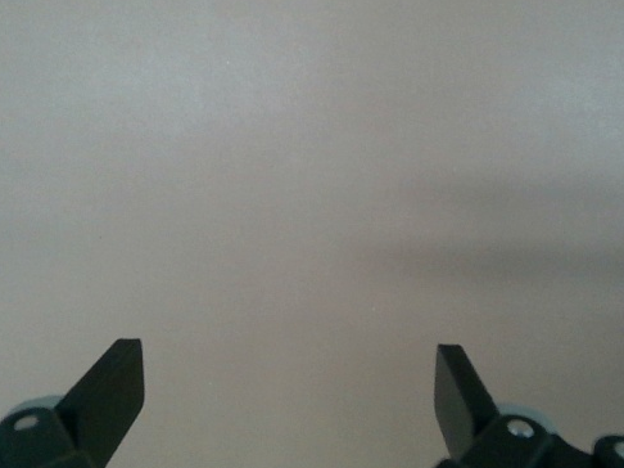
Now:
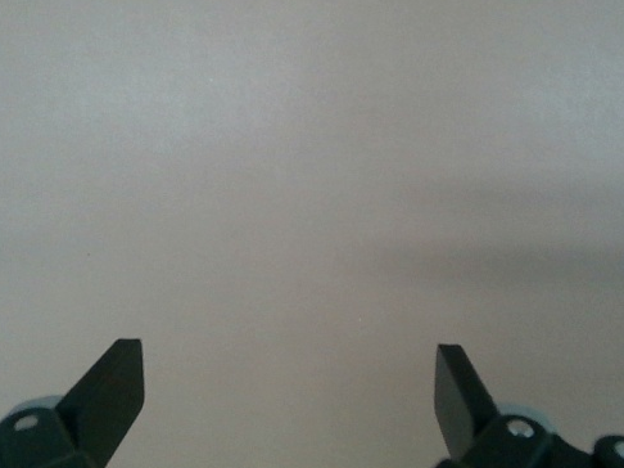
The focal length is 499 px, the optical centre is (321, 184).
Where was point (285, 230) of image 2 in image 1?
[300, 217]
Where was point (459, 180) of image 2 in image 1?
[478, 170]
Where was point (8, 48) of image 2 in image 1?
[22, 26]
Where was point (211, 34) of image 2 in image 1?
[228, 15]
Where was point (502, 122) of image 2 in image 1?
[524, 112]
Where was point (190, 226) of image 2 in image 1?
[204, 211]
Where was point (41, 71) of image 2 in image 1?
[55, 50]
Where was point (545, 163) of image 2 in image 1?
[566, 155]
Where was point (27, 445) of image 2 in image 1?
on the gripper
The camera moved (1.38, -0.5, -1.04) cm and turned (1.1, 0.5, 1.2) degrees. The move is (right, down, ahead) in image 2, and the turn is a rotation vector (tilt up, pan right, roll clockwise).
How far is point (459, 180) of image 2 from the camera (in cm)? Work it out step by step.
Same point in image 1: (478, 170)
Lens distortion: small
Corrected for the turn = (478, 170) rotated by (-1.1, -0.5, -1.2) degrees = (473, 176)
Disparity in x = 473 - 459 = 14 px
Pixels from centre = 473 - 321 = 152 px
Depth = (focal length * move right - pixels from centre * move ahead) / disparity = (499 * 1.38 - 152 * (-1.04)) / 14 = (688.62 - (-158.08)) / 14 = 846.7 / 14 = 60.5 cm
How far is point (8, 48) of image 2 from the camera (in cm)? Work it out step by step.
Same point in image 1: (22, 26)
Lens distortion: small
Corrected for the turn = (22, 26) rotated by (-1.1, -0.5, -1.2) degrees = (15, 42)
Disparity in x = 15 - 8 = 7 px, too small to triangulate
Depth by eye: about 61.1 cm
